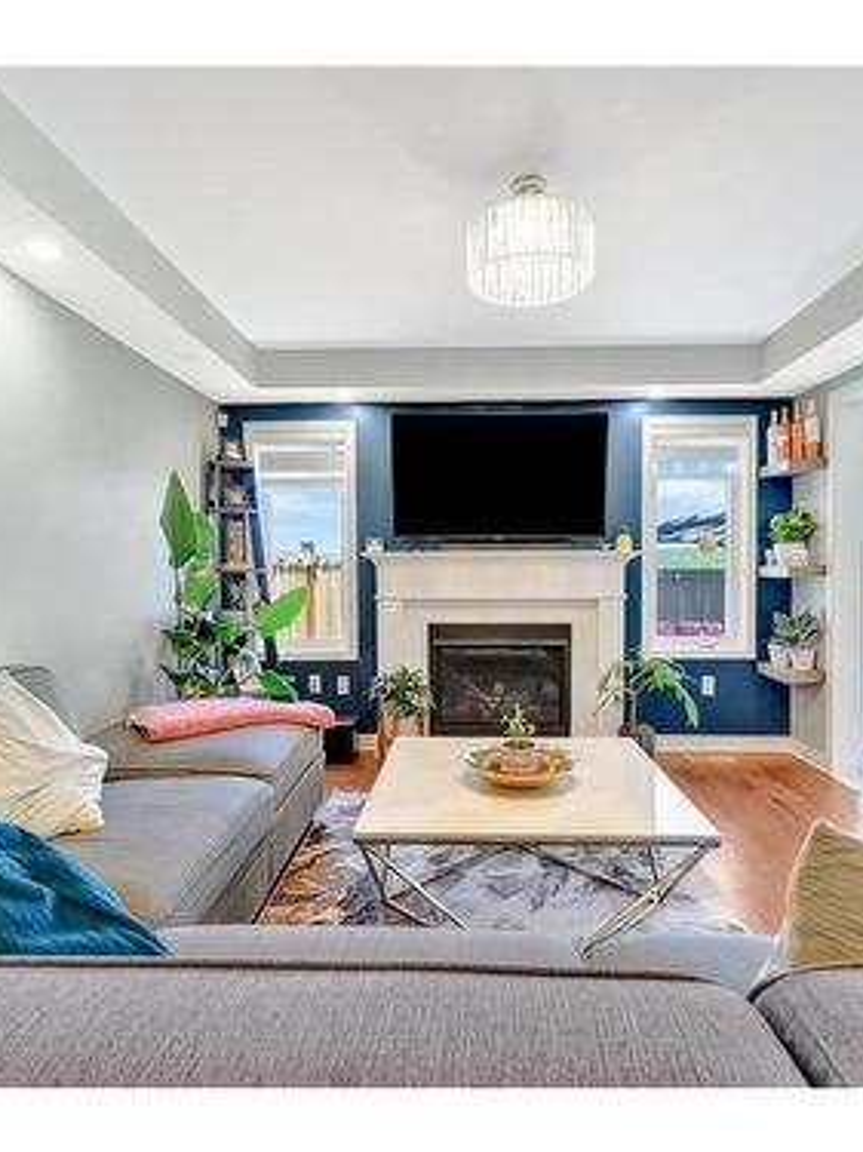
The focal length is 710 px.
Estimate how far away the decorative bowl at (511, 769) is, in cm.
233.4
